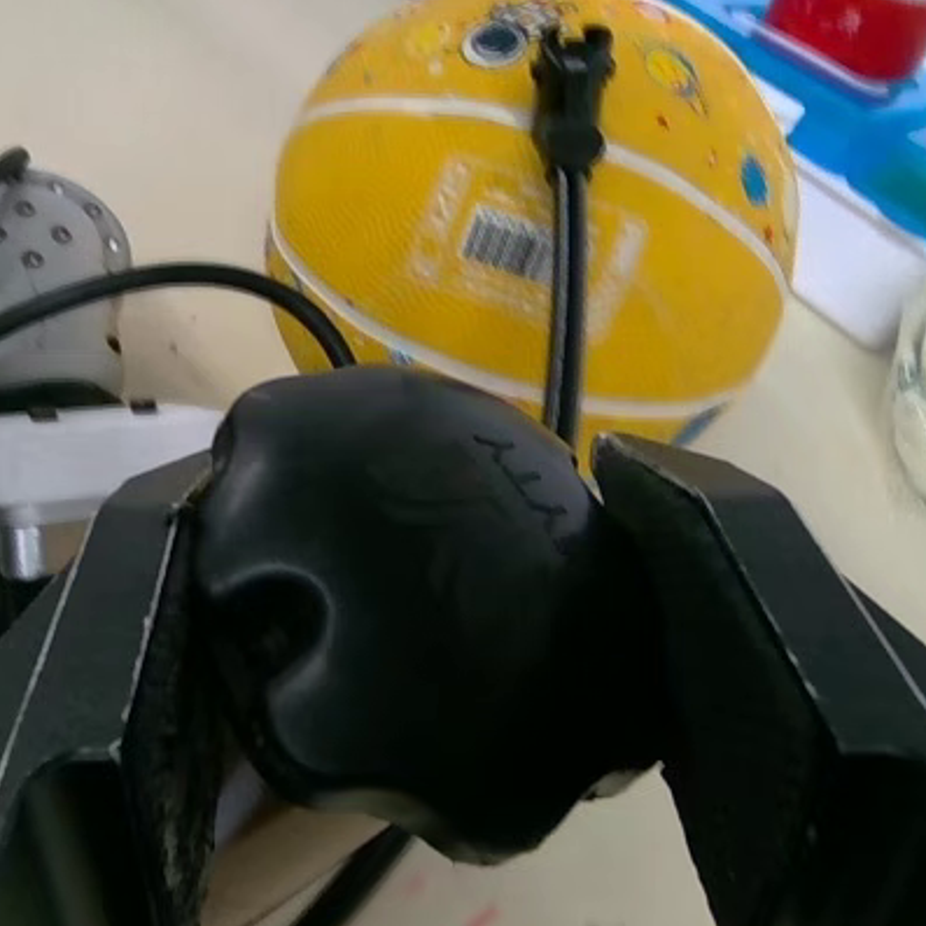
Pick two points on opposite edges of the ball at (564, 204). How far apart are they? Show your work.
Physical size ~ 14.3 cm
Opposite edges: (311, 95), (784, 299)
Size in pixels = sqrt((784 - 311)**2 + (299 - 95)**2) = 515 px
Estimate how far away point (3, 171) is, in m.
0.244
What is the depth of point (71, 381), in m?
0.229
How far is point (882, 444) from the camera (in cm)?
42.1
